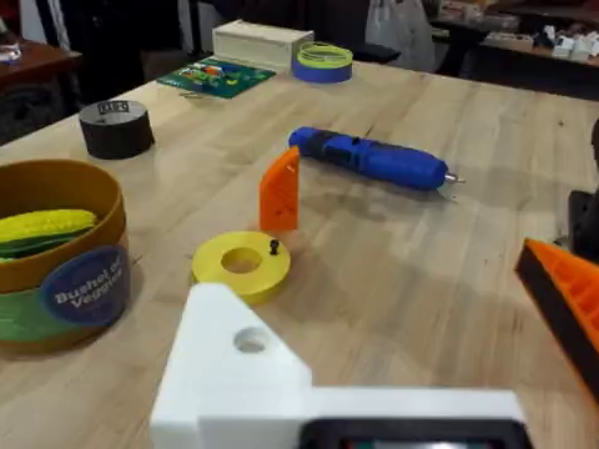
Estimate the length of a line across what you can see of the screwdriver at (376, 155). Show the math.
True size ≈ 4.4 cm
Edge pixels: (371, 178), (380, 143)
Apparent size = √((380 - 371)² + (178 - 143)²) = 36 px
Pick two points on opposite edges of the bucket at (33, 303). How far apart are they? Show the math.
True size ≈ 15.5 cm
Edge pixels: (13, 163), (28, 352)
Apparent size = √((28 - 13)² + (352 - 163)²) = 190 px
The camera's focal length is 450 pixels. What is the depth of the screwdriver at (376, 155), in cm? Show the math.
Depth = focal length · true size / apparent size = 450 · 4.4 / 36 = 55.0 cm
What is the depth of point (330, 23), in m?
1.503
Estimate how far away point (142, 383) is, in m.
0.325
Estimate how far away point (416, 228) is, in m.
0.492
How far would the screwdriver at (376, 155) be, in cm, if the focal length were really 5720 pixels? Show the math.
Depth = focal length · true size / apparent size = 5720 · 4.4 / 36 = 699.1 cm
